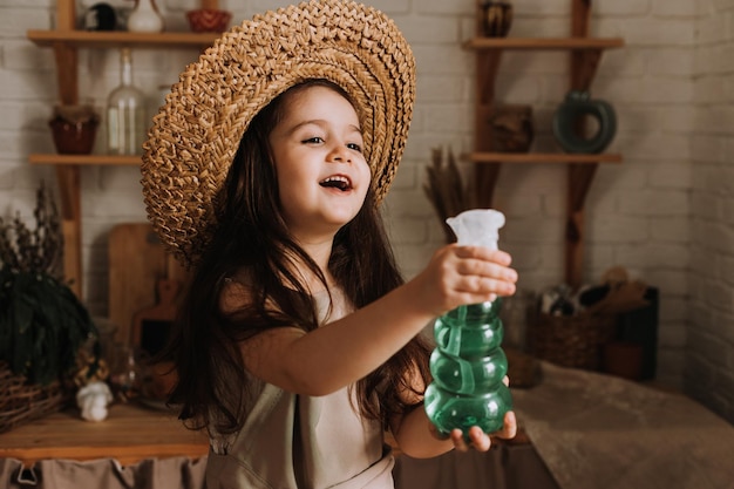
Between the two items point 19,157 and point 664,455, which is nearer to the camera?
point 664,455

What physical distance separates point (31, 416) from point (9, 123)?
809 mm

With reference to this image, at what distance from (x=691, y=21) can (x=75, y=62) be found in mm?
1624

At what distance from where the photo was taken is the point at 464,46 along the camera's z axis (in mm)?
2594

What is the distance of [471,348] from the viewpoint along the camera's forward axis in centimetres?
105

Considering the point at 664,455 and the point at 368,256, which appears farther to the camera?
the point at 664,455

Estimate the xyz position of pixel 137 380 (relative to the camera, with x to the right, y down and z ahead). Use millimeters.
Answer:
(-544, 323, 2359)

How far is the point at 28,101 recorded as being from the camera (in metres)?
2.58

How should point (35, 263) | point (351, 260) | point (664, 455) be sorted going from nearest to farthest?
point (351, 260) → point (664, 455) → point (35, 263)

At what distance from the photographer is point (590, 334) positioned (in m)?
2.57

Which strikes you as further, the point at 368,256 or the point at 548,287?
the point at 548,287

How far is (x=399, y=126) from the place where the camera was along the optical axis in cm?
144

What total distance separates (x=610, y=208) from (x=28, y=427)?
5.23ft

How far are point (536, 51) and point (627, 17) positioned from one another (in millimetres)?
256

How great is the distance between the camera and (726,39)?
2453 millimetres

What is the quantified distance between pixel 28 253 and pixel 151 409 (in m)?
0.48

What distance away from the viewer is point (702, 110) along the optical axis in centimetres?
262

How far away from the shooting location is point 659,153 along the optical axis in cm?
271

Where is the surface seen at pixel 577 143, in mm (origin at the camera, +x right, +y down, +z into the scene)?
(539, -258, 2549)

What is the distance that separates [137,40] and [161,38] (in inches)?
2.3

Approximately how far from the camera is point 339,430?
131cm

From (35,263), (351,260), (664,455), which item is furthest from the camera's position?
(35,263)

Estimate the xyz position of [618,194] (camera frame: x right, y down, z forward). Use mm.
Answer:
(689, -138, 2727)
